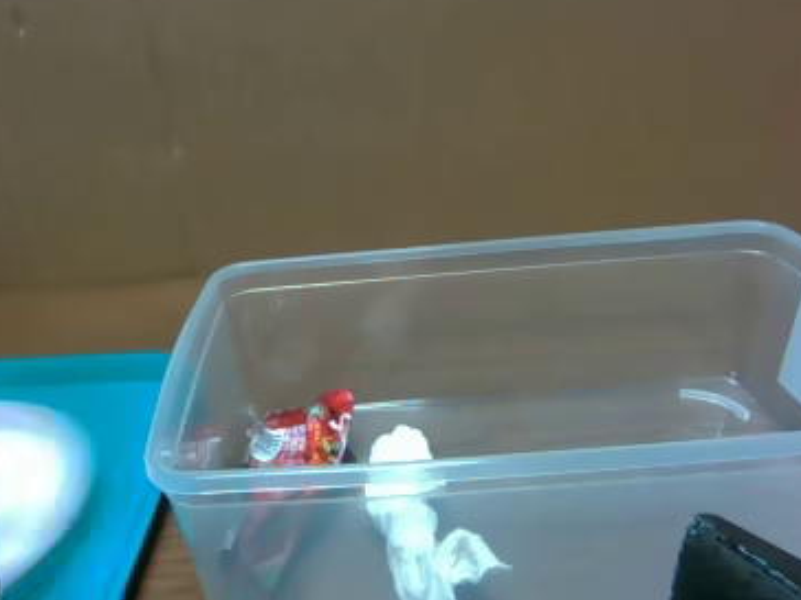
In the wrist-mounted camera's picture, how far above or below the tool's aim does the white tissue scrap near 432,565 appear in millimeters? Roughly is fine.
down: 144 millimeters

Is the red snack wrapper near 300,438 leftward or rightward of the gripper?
left

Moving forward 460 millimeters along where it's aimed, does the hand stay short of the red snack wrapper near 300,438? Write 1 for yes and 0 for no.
0

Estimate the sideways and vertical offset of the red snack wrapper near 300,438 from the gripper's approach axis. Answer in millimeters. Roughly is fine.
left: 18 millimeters, down: 164 millimeters

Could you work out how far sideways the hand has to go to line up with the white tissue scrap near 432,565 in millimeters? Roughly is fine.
right: 39 millimeters

